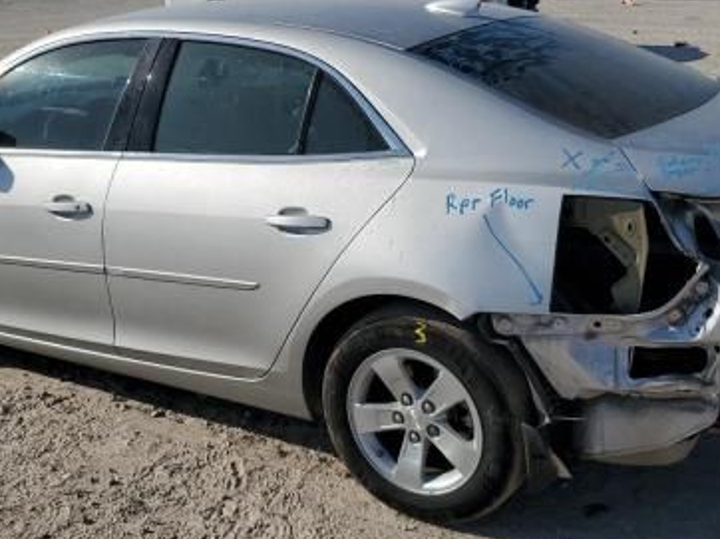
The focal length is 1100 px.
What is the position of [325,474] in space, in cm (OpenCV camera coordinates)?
(-12, 72, 390)

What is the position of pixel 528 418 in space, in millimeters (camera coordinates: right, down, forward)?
(489, 434, 3218)

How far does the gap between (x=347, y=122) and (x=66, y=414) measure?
1767mm

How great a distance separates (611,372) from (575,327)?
0.16 meters

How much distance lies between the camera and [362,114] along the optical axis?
3537 millimetres

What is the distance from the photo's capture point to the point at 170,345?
3.99 m

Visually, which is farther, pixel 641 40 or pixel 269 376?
pixel 641 40

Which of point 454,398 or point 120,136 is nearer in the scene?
point 454,398

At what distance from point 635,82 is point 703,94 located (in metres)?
0.29

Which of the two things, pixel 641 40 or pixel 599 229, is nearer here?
pixel 599 229

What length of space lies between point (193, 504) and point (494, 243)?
4.55 ft

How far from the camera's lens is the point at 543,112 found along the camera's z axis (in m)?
3.37

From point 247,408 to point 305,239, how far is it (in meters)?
1.16

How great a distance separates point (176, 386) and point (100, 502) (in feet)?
1.88

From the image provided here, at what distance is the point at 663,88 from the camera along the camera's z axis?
3865 millimetres

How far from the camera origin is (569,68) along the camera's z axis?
148 inches

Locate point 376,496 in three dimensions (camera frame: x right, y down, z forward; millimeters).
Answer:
(55, 741, 3617)

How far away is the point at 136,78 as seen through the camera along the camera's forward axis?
4086mm

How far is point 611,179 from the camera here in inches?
122

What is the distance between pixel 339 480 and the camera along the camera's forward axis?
3858 mm

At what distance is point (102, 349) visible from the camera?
13.8ft

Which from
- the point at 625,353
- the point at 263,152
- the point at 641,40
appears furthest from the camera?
the point at 641,40

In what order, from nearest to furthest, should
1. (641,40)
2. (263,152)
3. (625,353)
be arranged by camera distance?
1. (625,353)
2. (263,152)
3. (641,40)
